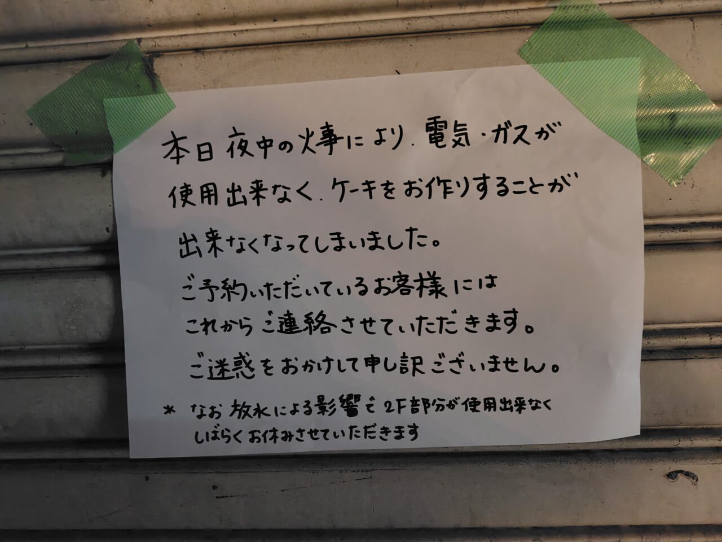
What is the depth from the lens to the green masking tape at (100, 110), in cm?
27.4
